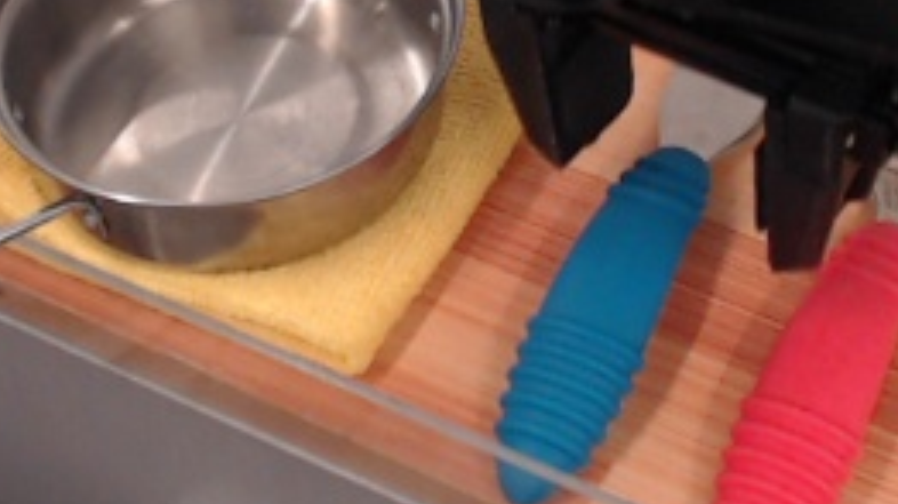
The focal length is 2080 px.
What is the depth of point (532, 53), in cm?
39.4
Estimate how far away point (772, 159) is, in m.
0.372
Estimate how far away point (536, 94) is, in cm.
40.4
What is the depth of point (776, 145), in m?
0.368
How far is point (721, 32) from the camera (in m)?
0.377
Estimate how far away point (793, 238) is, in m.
0.386
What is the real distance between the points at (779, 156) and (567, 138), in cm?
6.0
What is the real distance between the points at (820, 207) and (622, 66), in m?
0.067
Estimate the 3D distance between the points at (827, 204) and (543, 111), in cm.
6.3
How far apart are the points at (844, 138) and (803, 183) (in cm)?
1.5
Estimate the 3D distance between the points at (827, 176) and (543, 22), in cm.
6.2
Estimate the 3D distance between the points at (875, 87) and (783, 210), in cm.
3.2
